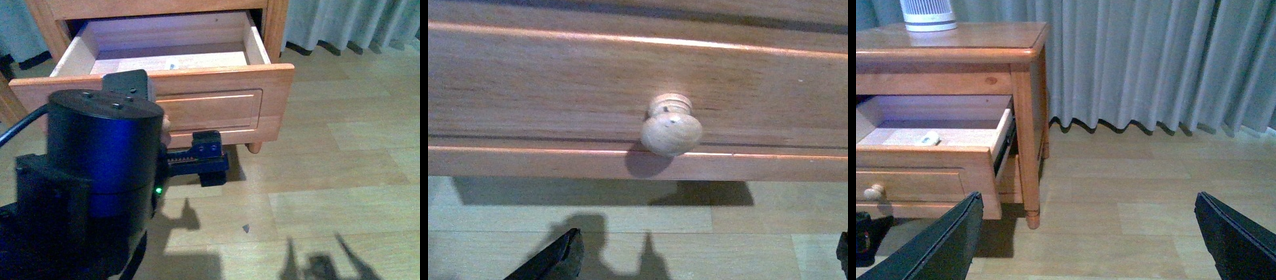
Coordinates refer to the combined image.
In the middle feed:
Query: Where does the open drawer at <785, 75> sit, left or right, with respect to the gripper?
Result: Right, no doubt.
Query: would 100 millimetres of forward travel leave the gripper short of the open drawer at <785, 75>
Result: No
